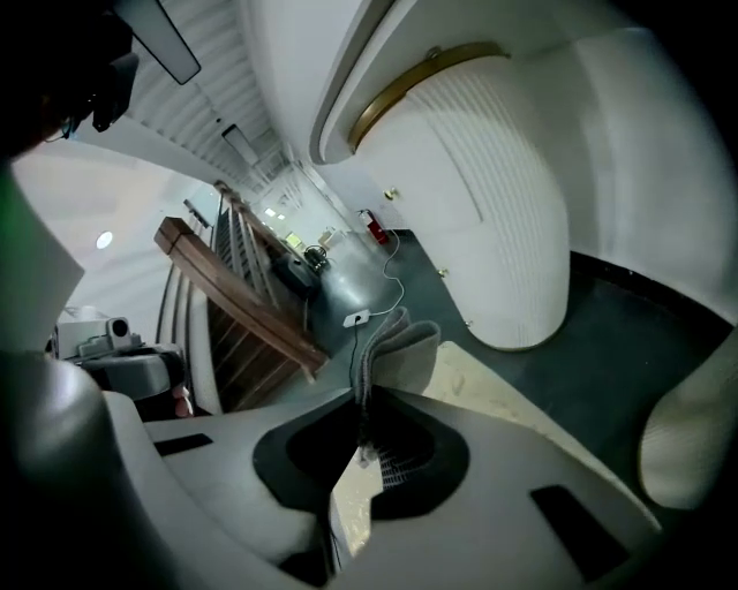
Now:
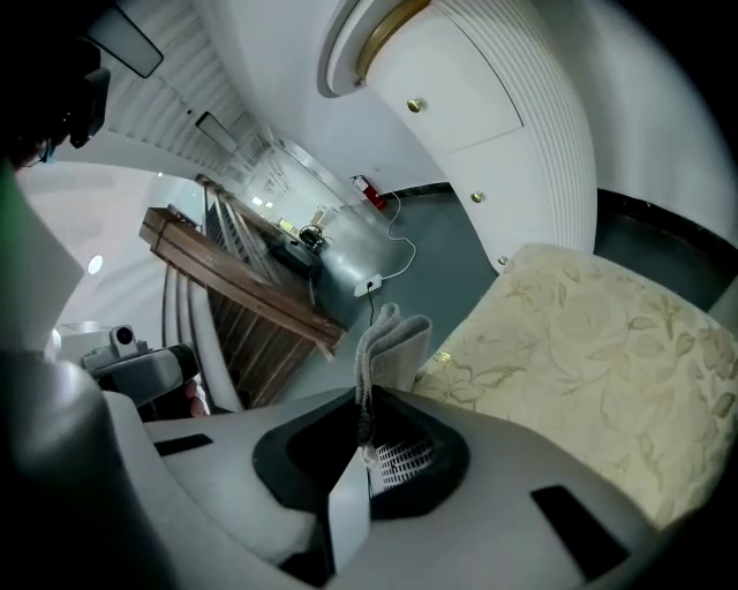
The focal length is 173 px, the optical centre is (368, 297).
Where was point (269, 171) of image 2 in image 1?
[285, 186]
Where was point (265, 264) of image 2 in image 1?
[266, 281]
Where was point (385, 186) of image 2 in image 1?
[388, 223]
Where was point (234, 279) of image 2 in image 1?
[233, 297]
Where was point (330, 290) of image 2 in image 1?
[323, 314]
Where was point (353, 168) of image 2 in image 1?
[361, 202]
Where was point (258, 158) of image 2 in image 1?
[277, 173]
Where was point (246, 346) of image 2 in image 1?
[234, 355]
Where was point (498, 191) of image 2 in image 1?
[463, 270]
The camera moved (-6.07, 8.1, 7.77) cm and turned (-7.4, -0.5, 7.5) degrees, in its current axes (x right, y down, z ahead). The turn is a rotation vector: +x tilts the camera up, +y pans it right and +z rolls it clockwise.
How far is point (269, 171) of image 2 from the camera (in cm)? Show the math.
Match in image 1: (285, 186)
Lens distortion: too large to triangulate
Depth by eye ≈ 308.3 cm
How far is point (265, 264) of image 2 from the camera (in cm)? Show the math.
Match in image 1: (266, 281)
Lens distortion: too large to triangulate
Depth by eye ≈ 150.2 cm
